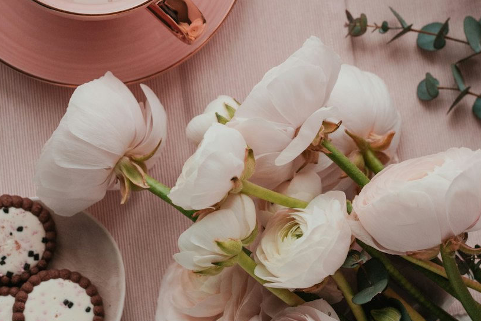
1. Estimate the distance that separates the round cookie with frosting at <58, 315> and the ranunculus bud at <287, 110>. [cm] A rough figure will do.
17 centimeters
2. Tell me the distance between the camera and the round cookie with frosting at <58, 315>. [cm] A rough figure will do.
47 centimeters
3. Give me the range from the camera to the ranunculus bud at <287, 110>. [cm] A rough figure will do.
38 centimeters
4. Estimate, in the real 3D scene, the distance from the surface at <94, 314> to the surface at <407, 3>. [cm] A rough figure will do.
23 centimeters
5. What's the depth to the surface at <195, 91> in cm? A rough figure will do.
52 centimeters
